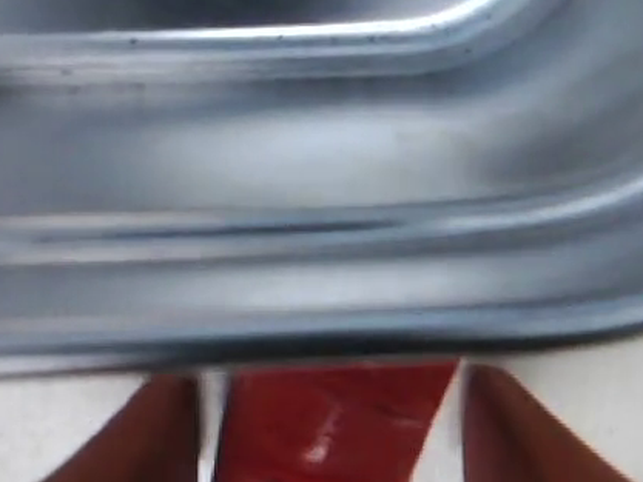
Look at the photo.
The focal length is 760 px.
The distance from the camera to the spot at [151, 16] is 0.102 meters.
A string stretched from the spot at [330, 421] to the spot at [210, 408] would measure 0.040 meters.
The spot at [210, 408] is at a depth of 0.124 meters.
